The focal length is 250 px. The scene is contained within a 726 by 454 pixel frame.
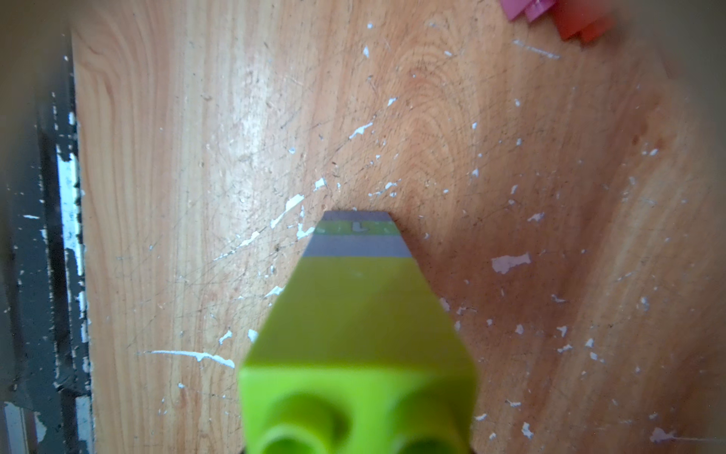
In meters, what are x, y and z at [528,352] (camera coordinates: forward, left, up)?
(0.144, -0.098, -0.069)

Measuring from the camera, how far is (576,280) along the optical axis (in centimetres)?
13.4

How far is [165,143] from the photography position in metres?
0.126

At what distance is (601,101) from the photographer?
11.5cm

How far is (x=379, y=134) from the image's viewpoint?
0.121 m

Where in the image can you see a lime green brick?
(359, 314)

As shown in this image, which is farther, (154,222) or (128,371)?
(128,371)

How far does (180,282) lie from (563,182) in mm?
207

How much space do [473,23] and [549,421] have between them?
0.208m

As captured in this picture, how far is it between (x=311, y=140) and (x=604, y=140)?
13.8 cm

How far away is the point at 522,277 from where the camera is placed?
0.134 meters

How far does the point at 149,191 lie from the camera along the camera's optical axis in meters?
0.132

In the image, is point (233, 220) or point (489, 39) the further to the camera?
point (233, 220)

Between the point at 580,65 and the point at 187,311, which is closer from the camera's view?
the point at 580,65

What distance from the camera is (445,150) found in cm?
12.2

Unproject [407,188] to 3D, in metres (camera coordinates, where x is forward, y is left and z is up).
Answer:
(0.126, -0.026, 0.015)

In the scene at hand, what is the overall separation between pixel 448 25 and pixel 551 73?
0.050 m

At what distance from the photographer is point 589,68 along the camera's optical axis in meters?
0.112
